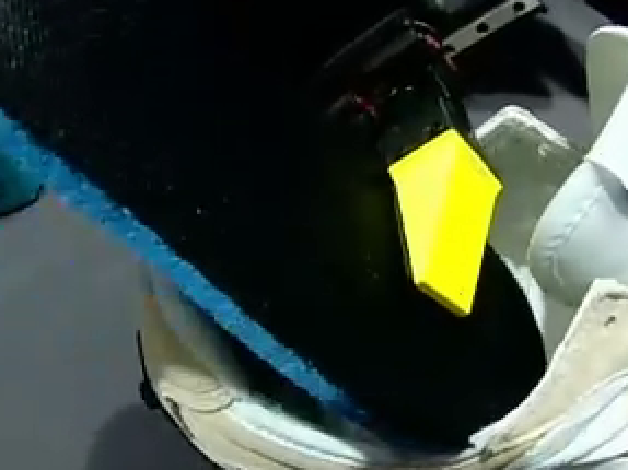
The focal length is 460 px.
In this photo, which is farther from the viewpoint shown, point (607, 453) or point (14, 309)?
point (14, 309)

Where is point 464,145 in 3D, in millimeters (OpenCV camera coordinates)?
(35, -23, 107)

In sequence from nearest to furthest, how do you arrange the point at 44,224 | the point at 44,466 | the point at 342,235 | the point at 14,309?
the point at 342,235 → the point at 44,466 → the point at 14,309 → the point at 44,224

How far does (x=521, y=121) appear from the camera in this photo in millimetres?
122

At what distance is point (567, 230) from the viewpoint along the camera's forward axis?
89 millimetres

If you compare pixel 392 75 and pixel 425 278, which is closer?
pixel 425 278

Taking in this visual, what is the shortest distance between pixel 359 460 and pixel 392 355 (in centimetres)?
3.5

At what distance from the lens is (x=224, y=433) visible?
0.11 m

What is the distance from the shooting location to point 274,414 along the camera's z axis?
102mm

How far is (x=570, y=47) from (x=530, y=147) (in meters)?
0.38

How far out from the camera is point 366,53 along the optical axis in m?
0.15

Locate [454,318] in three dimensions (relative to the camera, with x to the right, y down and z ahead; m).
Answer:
(0.033, 0.019, 0.104)

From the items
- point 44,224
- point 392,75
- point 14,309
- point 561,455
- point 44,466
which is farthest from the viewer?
point 44,224

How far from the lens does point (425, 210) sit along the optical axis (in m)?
0.10

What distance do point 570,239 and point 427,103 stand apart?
0.06 m

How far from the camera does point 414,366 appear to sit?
0.09 m

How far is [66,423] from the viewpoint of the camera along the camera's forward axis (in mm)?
204

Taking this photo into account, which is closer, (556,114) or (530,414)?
(530,414)

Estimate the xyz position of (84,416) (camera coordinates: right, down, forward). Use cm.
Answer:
(-12.3, 8.4, 20.5)

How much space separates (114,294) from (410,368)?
0.21m

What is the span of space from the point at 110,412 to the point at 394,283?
180 millimetres

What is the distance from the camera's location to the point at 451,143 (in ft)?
0.35

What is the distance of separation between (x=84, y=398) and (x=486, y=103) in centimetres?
33.2
